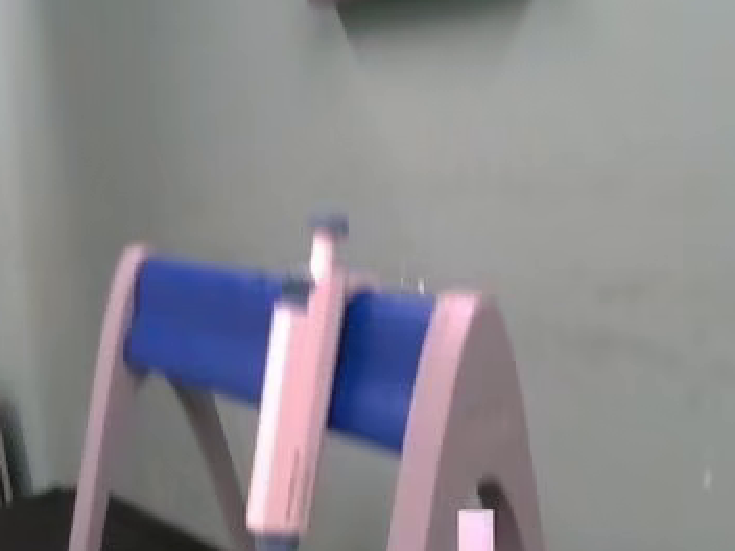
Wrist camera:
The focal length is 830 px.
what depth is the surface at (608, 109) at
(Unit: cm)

68.6 centimetres

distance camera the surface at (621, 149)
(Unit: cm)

68.2 centimetres

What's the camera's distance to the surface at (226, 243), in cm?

106.3 centimetres

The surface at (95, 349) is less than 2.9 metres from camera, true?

yes

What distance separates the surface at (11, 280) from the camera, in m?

1.506 metres

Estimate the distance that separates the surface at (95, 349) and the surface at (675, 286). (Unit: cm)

96.9 centimetres

